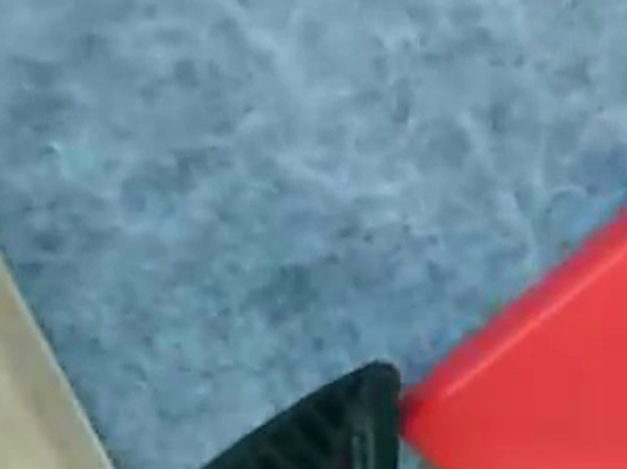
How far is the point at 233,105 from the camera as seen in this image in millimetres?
112

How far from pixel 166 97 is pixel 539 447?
0.061 m

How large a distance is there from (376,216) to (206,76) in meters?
0.025

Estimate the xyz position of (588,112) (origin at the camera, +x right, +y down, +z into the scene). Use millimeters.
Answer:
(31, -14, 104)

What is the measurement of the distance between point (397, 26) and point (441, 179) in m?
0.019

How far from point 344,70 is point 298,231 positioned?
0.021 meters

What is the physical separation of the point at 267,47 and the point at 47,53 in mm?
25

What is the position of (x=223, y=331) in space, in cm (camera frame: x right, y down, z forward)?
(-1.1, 1.2, 12.4)

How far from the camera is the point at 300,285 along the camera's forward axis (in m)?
0.120

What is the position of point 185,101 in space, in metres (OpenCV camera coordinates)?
(-0.015, -0.015, 0.113)

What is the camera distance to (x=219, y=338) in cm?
12.5

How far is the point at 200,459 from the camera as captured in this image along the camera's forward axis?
13.3cm

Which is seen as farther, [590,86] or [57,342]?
[57,342]

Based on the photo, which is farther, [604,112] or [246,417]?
[246,417]

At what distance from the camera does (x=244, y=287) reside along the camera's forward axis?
4.76 inches

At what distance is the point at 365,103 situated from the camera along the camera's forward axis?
10.9 cm

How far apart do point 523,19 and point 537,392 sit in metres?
0.044

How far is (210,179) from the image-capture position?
0.380 feet

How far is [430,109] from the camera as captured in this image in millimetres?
108

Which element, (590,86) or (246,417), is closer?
(590,86)

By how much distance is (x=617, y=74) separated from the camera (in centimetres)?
10.2
